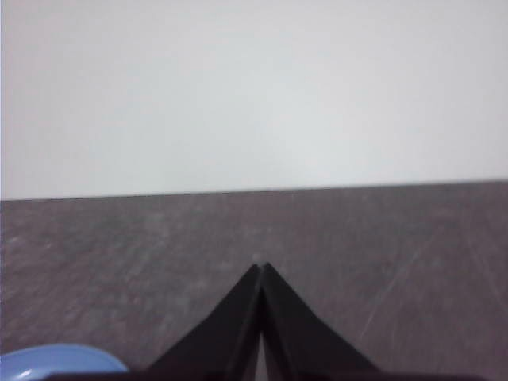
Prompt: Should the camera pan left to bring the blue plate at (30, 364) to the centre of the shot?
A. yes
B. no
Response: A.

Prompt: With x growing to the right, is centre_x minus the faint scratch at (421, 250)'s x less than zero?
A. no
B. yes
Response: B.

Prompt: Which direction, right or left, do you sweep the faint scratch at (421, 250) to get it closer to the gripper, as the camera sees it?
A. right
B. left
Response: B.

Prompt: Starting at the middle of the photo, does the path to the blue plate at (30, 364) head away from or towards the right border?
A. away from
B. towards
Response: A.

